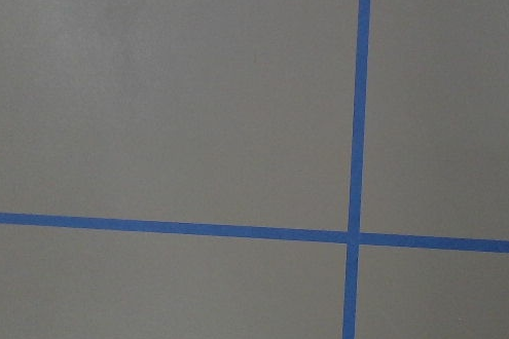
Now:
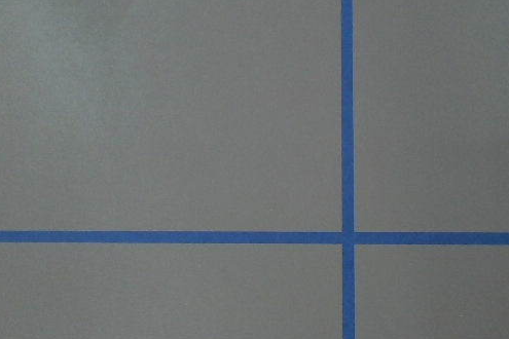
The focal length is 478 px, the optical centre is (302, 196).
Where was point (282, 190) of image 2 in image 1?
[290, 188]
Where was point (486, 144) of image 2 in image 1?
[496, 151]
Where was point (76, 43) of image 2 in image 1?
[95, 33]
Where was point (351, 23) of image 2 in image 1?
[367, 22]
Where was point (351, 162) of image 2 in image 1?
[359, 164]
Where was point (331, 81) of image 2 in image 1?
[344, 81]
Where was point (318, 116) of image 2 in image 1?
[329, 116]
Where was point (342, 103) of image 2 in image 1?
[354, 104]
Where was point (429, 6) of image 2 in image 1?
[447, 9]
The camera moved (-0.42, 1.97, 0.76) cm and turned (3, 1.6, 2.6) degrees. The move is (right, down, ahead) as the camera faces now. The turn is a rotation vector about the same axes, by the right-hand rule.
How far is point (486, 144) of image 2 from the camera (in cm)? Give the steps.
Match in image 1: (496, 151)
Lens distortion: small
Without the rotation = (496, 151) rotated by (-3, -1.6, -2.6) degrees = (478, 168)
Shift in y = 168 - 144 = 24 px
Pixels from centre = 168 - 196 = -28 px
Depth = (focal length × move down - pixels from centre × move ahead) / shift = (478 × 1.97 - (-28) × 0.76) / 24 = (941.66 - (-21.28)) / 24 = 962.94 / 24 = 40.1 cm
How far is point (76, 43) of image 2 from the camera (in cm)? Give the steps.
Match in image 1: (95, 33)
Lens distortion: small
Without the rotation = (95, 33) rotated by (-3, -1.6, -2.6) degrees = (76, 68)
Shift in y = 68 - 43 = 25 px
Pixels from centre = 68 - 196 = -128 px
Depth = (focal length × move down - pixels from centre × move ahead) / shift = (478 × 1.97 - (-128) × 0.76) / 25 = (941.66 - (-97.28)) / 25 = 1038.94 / 25 = 41.6 cm
